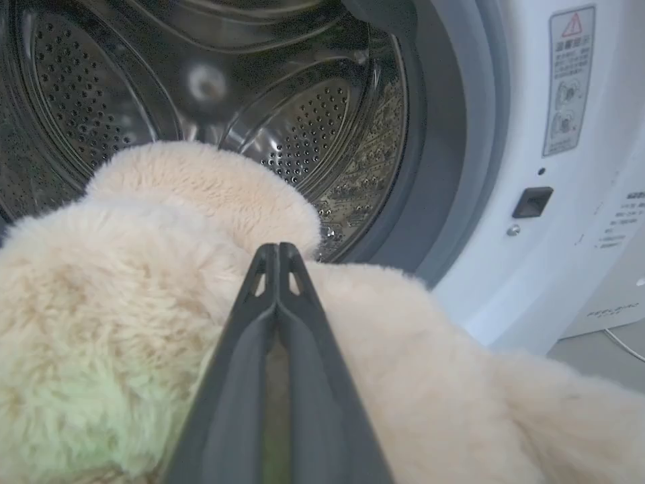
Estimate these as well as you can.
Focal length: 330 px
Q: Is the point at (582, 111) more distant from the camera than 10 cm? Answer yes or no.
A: yes
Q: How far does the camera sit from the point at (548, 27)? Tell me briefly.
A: The depth is 16.9 cm.
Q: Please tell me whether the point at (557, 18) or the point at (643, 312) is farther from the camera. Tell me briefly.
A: I'd go with the point at (643, 312).
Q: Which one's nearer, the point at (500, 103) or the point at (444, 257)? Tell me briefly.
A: Looks like the point at (500, 103).
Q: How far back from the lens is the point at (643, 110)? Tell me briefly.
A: 19.3 cm, roughly.
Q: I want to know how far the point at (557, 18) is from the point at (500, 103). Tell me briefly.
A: Roughly 4.6 cm.
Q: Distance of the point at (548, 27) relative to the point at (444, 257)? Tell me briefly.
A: My estimate is 14.3 cm.
